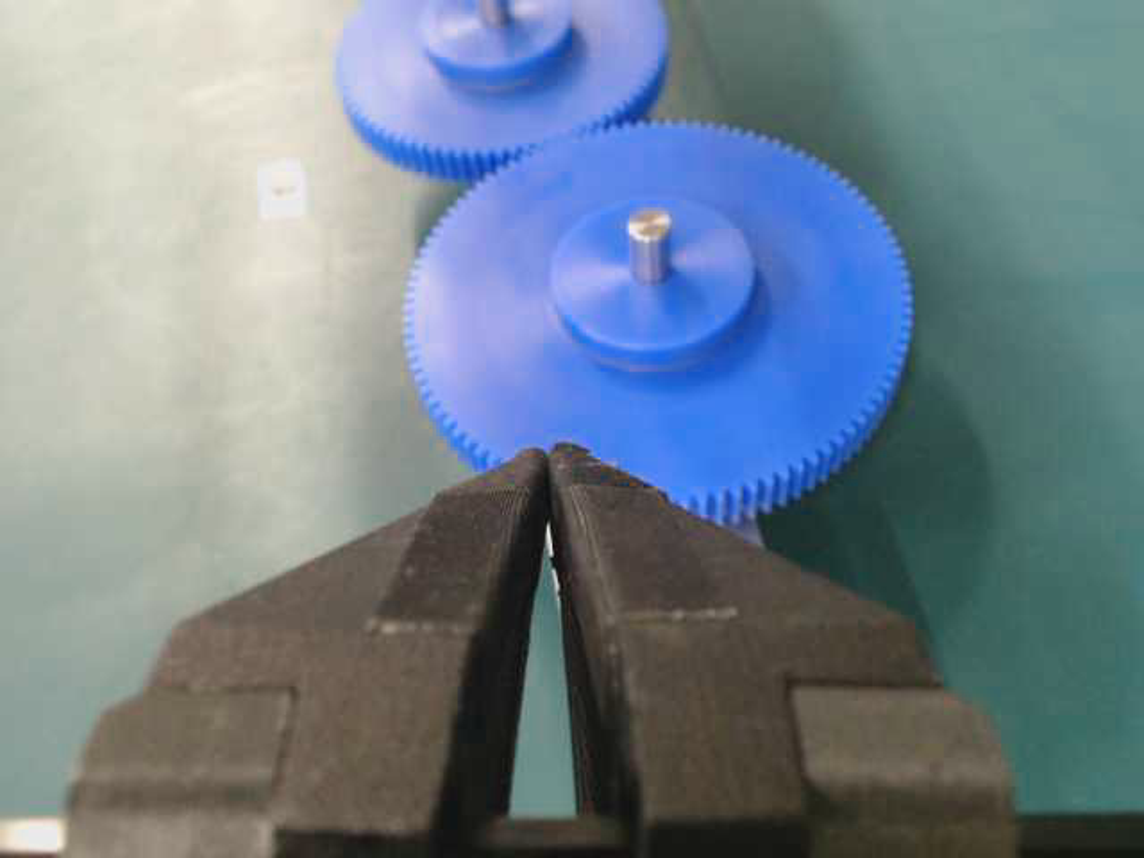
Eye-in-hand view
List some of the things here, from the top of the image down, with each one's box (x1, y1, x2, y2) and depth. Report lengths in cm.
blue plastic gear: [336, 0, 669, 181], 41.0 cm
blue plastic gear: [404, 123, 912, 524], 33.6 cm
metal shaft: [627, 207, 672, 284], 32.5 cm

